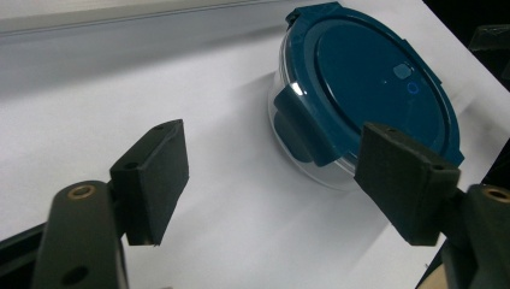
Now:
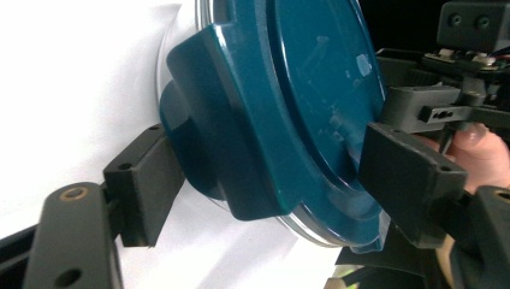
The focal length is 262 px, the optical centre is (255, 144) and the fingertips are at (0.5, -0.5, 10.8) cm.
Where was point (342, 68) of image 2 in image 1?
[380, 79]
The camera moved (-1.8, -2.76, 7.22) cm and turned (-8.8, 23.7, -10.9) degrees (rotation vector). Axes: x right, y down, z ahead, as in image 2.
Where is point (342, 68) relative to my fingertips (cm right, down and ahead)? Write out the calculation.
Same point in image 1: (380, 79)
Lens distortion: small
With the camera's turn undone = (380, 79) rotated by (8.8, -23.7, 10.9) degrees = (279, 57)
Shift in x = 279 − 342 = -63 px
Pixels from centre = 279 − 255 = 24 px
Depth = (focal length × move right − pixels from centre × move ahead) ÷ shift = (262 × (-1.8) − 24 × 7.22) ÷ (-63) = (-471.6 − 173.28) ÷ (-63) = -644.88 ÷ (-63) = 10.2 cm
Right of the camera = (x − centre x) × depth ÷ focal length = (342 − 255) × 10.2 ÷ 262 = 3.4 cm
Down from the camera = (y − centre y) × depth ÷ focal length = (68 − 144) × 10.2 ÷ 262 = -3.0 cm
From the fingertips = (right, down, depth) − fingertips = (3.4, -3.0, 10.2) − (0.5, -0.5, 10.8) = (2.9, -2.5, -0.6) cm
Would closing now pinch that exact spot? no
